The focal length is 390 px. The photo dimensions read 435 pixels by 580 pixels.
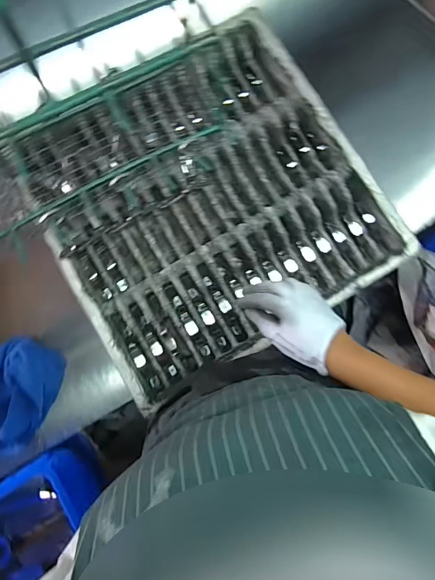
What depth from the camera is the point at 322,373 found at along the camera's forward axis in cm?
45.9

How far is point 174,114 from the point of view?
2.375 ft

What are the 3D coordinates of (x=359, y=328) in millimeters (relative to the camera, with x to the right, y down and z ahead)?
(360, 95, 1039)

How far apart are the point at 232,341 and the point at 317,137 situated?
40.3 cm

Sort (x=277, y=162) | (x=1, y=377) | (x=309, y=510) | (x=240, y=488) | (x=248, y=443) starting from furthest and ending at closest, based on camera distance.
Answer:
1. (x=277, y=162)
2. (x=1, y=377)
3. (x=248, y=443)
4. (x=240, y=488)
5. (x=309, y=510)

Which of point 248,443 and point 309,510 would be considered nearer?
point 309,510

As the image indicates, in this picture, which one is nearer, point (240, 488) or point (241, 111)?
point (240, 488)

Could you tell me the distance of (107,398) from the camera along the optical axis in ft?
2.309

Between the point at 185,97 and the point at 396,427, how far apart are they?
66.2cm

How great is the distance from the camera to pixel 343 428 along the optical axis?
0.274 m

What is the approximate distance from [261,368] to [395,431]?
8.40 inches

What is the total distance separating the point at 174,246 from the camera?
0.699 m

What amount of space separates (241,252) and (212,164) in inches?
6.60

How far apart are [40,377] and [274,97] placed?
652mm

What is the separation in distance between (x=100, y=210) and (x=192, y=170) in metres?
0.179

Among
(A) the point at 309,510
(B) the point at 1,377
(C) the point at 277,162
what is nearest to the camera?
(A) the point at 309,510

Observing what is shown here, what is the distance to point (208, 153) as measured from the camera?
68.2 centimetres

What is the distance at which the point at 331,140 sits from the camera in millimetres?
711

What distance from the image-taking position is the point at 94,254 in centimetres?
67.3

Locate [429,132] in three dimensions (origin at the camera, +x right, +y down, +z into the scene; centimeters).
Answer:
(59.5, -44.7, 112.5)

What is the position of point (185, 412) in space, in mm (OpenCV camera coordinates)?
(-33, 123, 403)

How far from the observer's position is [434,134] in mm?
1115

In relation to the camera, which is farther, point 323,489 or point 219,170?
point 219,170
